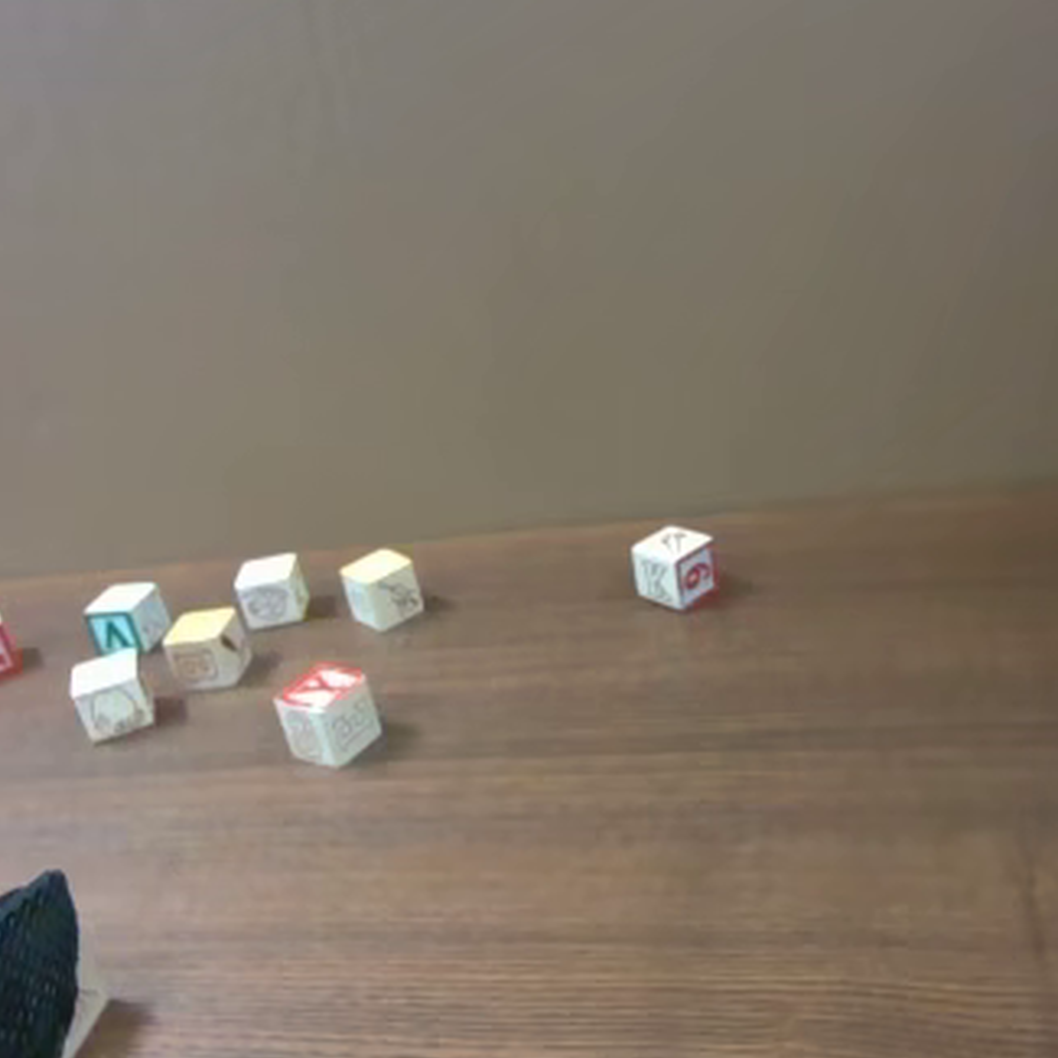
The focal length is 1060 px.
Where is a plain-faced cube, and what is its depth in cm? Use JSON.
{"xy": [672, 558], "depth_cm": 52.0}
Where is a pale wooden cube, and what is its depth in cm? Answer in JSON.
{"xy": [382, 587], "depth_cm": 55.4}
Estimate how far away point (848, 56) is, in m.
0.518
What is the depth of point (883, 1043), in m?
0.291
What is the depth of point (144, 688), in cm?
51.2
